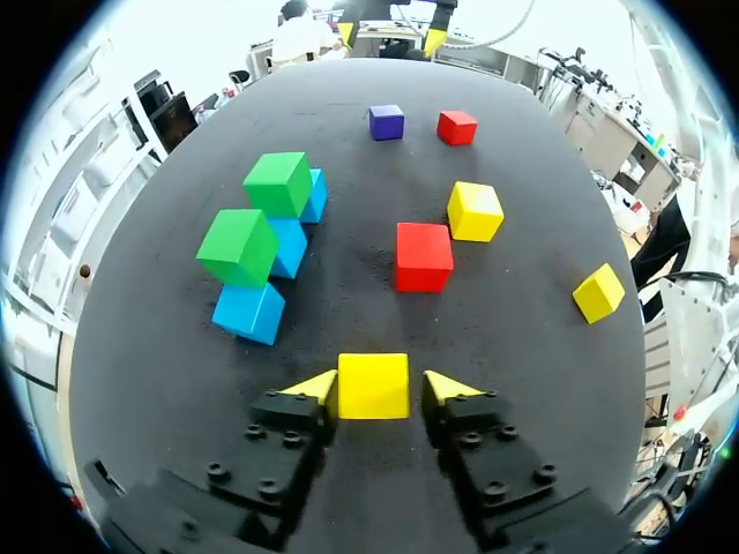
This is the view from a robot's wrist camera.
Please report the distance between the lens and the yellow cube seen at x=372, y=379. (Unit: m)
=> 0.104 meters or so.
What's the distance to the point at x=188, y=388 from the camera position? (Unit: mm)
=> About 122 millimeters.
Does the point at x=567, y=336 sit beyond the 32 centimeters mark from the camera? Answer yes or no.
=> no
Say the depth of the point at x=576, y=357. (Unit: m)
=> I'd estimate 0.131 meters.
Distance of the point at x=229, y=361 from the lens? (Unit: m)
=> 0.133 meters.
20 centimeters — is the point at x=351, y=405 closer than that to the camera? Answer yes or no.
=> yes
